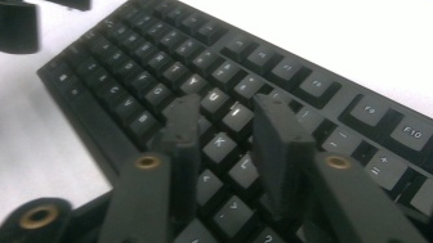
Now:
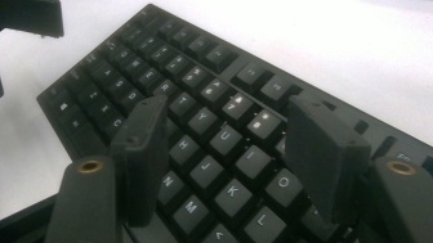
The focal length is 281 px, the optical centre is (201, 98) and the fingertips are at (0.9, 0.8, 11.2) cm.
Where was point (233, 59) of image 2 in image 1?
[224, 33]
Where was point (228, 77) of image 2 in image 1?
[218, 49]
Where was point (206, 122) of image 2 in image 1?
[198, 86]
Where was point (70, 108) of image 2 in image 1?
[69, 79]
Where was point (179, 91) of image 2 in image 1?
[173, 61]
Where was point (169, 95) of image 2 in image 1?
[163, 65]
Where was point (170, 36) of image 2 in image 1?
[165, 14]
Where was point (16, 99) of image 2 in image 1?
[14, 75]
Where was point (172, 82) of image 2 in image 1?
[166, 54]
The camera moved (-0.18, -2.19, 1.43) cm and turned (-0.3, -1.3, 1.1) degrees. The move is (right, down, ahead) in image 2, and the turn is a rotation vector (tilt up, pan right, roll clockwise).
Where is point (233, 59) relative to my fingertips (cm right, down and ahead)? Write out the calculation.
Same point in image 1: (224, 33)
Lens distortion: small
Corrected for the turn = (224, 33) rotated by (0.3, 1.3, -1.1) degrees = (229, 31)
Parallax in y = 31 - 59 = -28 px
Pixels from centre = 31 - 98 = -67 px
Depth = (focal length × move down - pixels from centre × move ahead) / parallax = (281 × (-2.19) - (-67) × 1.43) / (-28) = (-615.39 - (-95.81)) / (-28) = -519.58 / (-28) = 18.6 cm
Right of the camera = (x - centre x) × depth / focal length = (233 - 201) × 18.6 / 281 = 2.1 cm
Down from the camera = (y - centre y) × depth / focal length = (59 - 98) × 18.6 / 281 = -2.6 cm
Offset = (right, down, depth) - fingertips = (2.1, -2.6, 18.6) - (0.9, 0.8, 11.2) = (1.2, -3.4, 7.4) cm
If I closed now, would that point be between the fingertips? no
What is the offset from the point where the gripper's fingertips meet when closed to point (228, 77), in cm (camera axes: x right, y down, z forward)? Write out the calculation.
Same point in image 1: (218, 49)
Lens distortion: small
Corrected for the turn = (218, 49) rotated by (0.3, 1.3, -1.1) degrees = (223, 47)
Parallax in y = 47 - 77 = -30 px
Pixels from centre = 47 - 98 = -51 px
Depth = (focal length × move down - pixels from centre × move ahead) / parallax = (281 × (-2.19) - (-51) × 1.43) / (-30) = (-615.39 - (-72.93)) / (-30) = -542.46 / (-30) = 18.1 cm
Right of the camera = (x - centre x) × depth / focal length = (228 - 201) × 18.1 / 281 = 1.7 cm
Down from the camera = (y - centre y) × depth / focal length = (77 - 98) × 18.1 / 281 = -1.4 cm
Offset = (right, down, depth) - fingertips = (1.7, -1.4, 18.1) - (0.9, 0.8, 11.2) = (0.8, -2.2, 6.9) cm
If I closed now, would that point be between the fingertips? no
